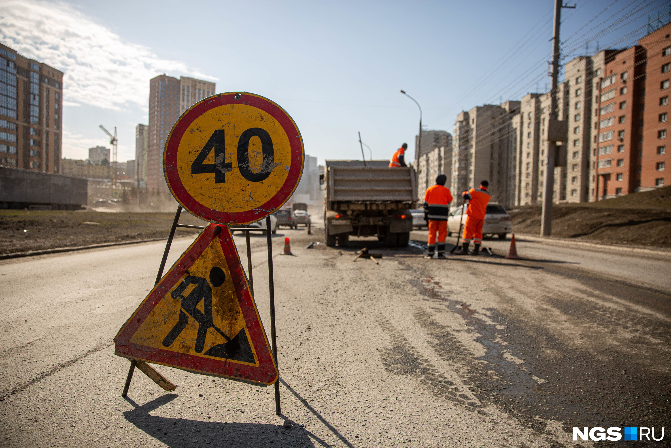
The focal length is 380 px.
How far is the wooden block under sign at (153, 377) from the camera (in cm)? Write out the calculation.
Edges: (135, 361), (174, 390)
Physical size ≈ 33.3 cm
Size in the image = √((174 - 135)² + (390 - 361)²) = 49 px
Depth = focal length · physical size / size in the image = 380 · 33.3 / 49 = 258.2 cm
